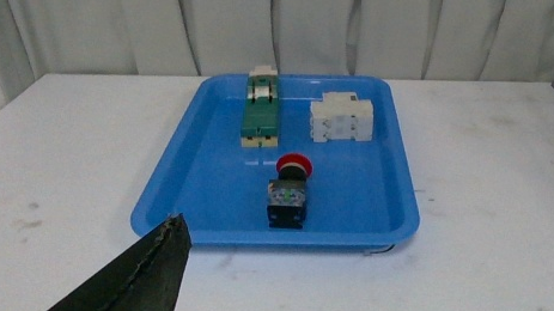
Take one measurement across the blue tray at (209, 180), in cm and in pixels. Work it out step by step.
True span ≈ 26.4 cm
Edge pixels: (160, 159), (407, 164)
Apparent span = √((407 − 160)² + (164 − 159)²) = 247 px
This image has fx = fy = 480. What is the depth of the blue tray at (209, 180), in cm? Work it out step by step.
Distance from the camera = focal length × true span / apparent span = 480 × 26.4 / 247 = 51.3 cm
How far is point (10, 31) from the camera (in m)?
0.69
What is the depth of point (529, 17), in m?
0.67
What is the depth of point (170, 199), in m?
0.49
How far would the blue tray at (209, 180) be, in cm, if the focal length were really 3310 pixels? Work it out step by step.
Distance from the camera = focal length × true span / apparent span = 3310 × 26.4 / 247 = 353.8 cm
